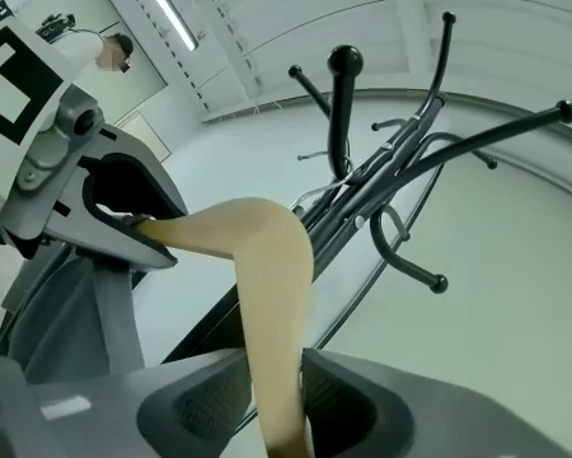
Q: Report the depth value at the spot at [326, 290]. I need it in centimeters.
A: about 61.3cm
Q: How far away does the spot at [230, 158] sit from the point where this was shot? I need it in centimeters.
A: about 172.4cm
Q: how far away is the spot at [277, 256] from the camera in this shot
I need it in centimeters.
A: about 11.4cm
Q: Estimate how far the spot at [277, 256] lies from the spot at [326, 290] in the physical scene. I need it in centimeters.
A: about 55.1cm
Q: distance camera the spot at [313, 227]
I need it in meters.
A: about 0.173m
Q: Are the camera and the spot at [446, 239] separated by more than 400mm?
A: yes
